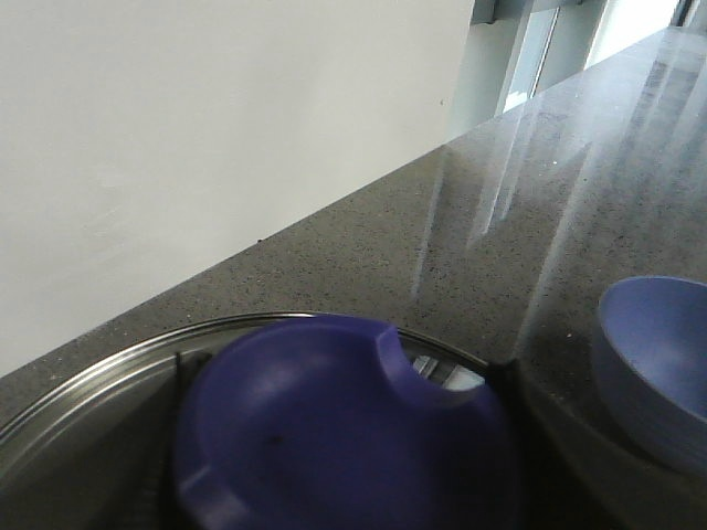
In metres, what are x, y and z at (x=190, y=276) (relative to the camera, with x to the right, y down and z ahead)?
(-0.130, 0.027, 0.434)

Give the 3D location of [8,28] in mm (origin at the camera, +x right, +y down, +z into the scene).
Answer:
(-161, -100, 256)

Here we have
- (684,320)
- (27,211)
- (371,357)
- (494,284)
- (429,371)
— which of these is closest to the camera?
(371,357)

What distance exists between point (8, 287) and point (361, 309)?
234 millimetres

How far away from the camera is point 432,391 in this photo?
102mm

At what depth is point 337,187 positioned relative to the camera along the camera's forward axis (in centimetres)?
56.1

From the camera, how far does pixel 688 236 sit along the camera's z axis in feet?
1.95

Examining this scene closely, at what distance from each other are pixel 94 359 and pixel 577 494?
0.34m

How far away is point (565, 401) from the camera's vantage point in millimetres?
371

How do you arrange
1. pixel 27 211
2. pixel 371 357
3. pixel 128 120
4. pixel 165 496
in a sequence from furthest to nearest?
pixel 128 120, pixel 27 211, pixel 371 357, pixel 165 496

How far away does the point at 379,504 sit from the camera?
0.286 ft

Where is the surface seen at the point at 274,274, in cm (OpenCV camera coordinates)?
(-6.6, 2.6, 44.8)

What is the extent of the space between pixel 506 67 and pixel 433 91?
97.7 cm

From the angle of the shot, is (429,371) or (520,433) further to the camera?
(429,371)

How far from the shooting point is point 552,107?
3.021 ft

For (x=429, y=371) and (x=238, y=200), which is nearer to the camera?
(x=429, y=371)

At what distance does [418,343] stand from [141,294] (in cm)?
27.0

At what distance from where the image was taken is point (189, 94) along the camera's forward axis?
356mm

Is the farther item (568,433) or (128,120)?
(128,120)

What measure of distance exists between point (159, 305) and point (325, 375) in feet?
1.07

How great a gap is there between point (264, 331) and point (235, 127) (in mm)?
320

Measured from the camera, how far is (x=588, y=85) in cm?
106.2

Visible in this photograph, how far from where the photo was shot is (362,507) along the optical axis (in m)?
0.09
